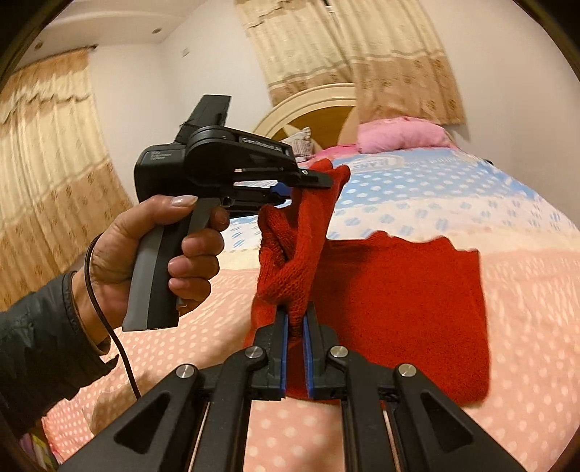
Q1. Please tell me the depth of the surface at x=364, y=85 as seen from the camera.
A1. Close to 123 centimetres.

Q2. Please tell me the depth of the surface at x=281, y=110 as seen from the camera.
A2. Close to 158 centimetres.

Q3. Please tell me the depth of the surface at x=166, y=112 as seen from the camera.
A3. Close to 176 centimetres.

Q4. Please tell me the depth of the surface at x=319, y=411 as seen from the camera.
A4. Close to 14 centimetres.

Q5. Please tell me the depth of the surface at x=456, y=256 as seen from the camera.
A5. Close to 22 centimetres.

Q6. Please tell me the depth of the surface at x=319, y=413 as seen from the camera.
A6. Close to 13 centimetres.

